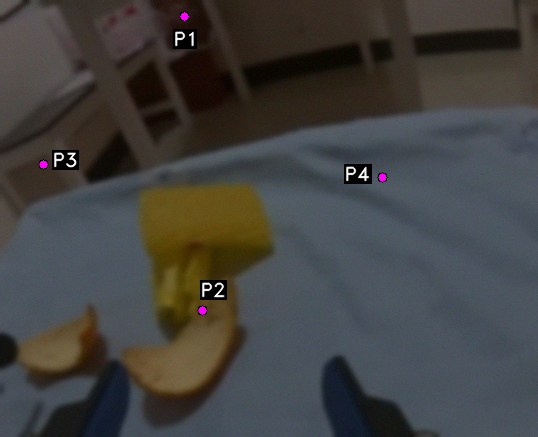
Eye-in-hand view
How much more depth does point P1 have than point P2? Depth difference is 140.4 cm.
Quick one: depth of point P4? Maybe 25.8 cm.
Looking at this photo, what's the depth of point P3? That's 125.7 cm.
